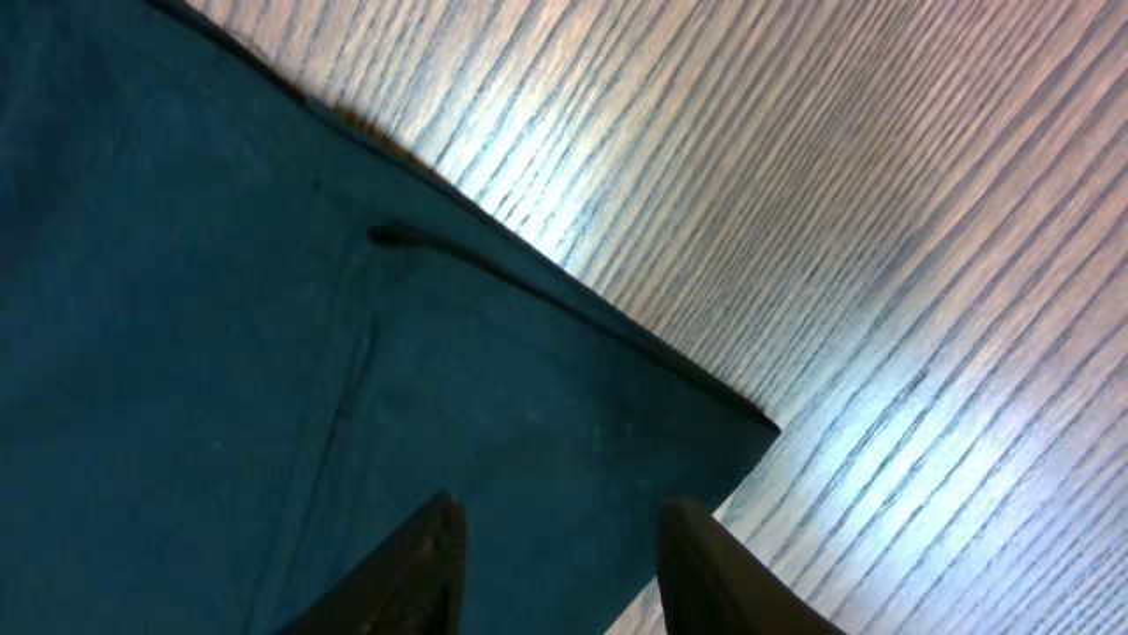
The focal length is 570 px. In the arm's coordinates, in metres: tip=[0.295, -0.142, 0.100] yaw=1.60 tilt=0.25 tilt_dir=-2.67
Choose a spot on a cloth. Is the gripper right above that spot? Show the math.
Cloth: pixel (300, 353)
Spot straight below the gripper: (593, 351)
Error right in the picture: about -0.111 m
Error up in the picture: about -0.006 m
Picture right, in the arm's axes = (cos(yaw), sin(yaw)) = (cos(1.60), sin(1.60)) = (-0.029, 1.000)
Picture up, in the arm's axes = (-sin(yaw), cos(yaw)) = (-1.000, -0.029)
Move = error right * picture right + error up * picture up = -0.111 * (-0.029, 1.000) + (-0.006) * (-1.000, -0.029) = (0.009, -0.111) m
Target = tip + move = (0.295, -0.142) + (0.009, -0.111) = (0.304, -0.253) m
Length of the move = sqrt(0.009^2 + (-0.111)^2) = 0.111 m
Lined up (within 0.02 m)? 0.111 >= 0.02, so no
